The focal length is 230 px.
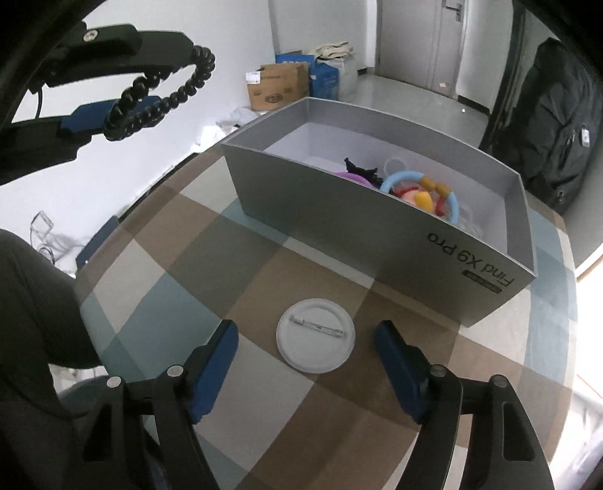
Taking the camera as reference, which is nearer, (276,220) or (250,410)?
(250,410)

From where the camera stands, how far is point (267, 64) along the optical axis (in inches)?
34.25

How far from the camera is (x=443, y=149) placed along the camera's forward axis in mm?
133

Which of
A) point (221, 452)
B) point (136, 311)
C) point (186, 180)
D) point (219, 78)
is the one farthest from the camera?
point (219, 78)

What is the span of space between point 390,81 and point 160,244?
2.435 meters

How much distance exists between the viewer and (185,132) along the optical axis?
796mm

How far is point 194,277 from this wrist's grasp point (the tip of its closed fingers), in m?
0.084

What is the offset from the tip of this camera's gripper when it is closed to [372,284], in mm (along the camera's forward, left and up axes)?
(7, -38, 23)

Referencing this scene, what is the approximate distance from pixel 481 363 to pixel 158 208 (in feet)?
0.929

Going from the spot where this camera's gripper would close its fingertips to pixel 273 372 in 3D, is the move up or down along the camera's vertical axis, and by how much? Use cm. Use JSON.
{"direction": "down", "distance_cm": 2.1}

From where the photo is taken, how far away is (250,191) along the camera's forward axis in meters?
0.143

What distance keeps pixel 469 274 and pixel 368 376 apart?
0.071 metres

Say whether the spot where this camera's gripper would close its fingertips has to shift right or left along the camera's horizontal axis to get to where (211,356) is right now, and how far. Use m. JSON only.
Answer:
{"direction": "left", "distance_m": 0.038}

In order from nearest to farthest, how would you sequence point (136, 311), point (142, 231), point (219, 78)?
point (136, 311)
point (142, 231)
point (219, 78)

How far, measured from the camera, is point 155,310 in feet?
0.429

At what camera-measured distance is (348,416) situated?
96 millimetres

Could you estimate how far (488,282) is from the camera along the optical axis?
8.3cm

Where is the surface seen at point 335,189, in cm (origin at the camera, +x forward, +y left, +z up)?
(10.1, -1.3, 3.3)

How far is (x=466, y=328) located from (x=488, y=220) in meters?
0.091

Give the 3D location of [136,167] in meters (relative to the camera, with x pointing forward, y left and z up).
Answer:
(0.686, 0.687, 0.379)

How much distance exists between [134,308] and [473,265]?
0.674ft

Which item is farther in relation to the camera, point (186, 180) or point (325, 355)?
point (186, 180)

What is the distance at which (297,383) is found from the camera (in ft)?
0.352

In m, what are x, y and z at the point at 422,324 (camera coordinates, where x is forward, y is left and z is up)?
(0.119, -0.066, -0.036)

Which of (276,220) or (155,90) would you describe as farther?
(155,90)

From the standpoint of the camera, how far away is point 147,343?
11.8cm

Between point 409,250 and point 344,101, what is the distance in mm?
1542
